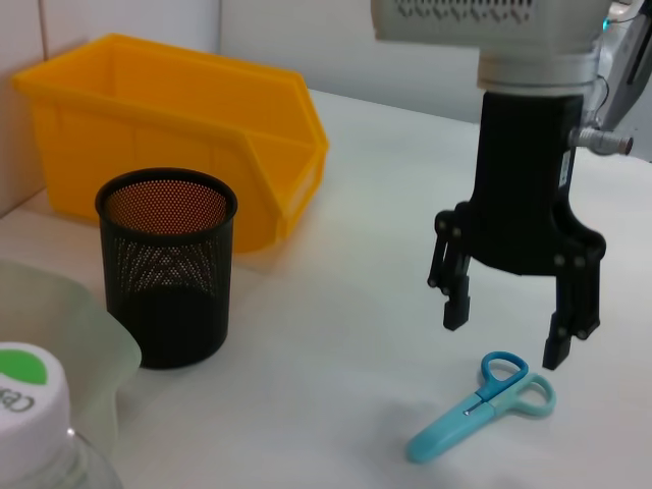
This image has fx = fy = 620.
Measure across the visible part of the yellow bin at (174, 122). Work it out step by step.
Actual span ≈ 24.4 cm
Edge pixels: (30, 112), (322, 177)
Span in the image = √((322 - 30)² + (177 - 112)²) = 299 px
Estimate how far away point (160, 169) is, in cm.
40.5
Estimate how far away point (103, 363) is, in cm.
35.0
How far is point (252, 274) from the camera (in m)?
0.495
